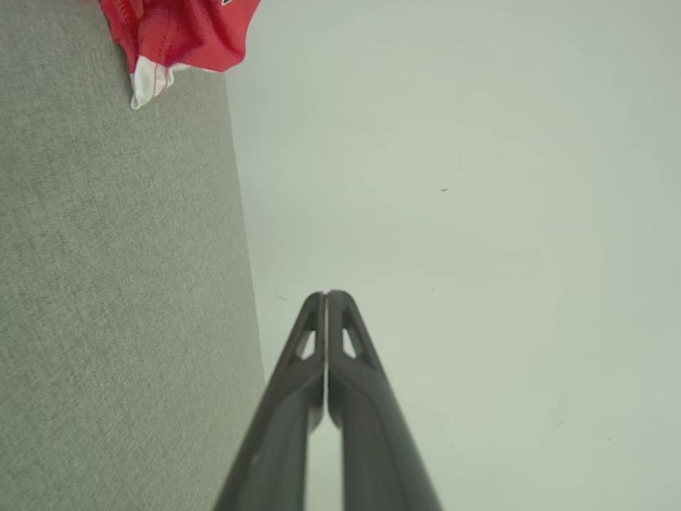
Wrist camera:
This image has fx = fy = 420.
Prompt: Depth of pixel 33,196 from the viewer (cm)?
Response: 16.2 centimeters

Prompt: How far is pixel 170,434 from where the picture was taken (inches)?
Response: 10.4 inches

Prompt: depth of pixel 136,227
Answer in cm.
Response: 23.6 centimeters

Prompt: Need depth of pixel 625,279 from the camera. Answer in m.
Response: 0.516 meters

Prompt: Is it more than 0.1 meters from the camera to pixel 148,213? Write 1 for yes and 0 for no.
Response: 1

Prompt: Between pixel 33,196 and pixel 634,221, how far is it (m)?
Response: 0.577 meters

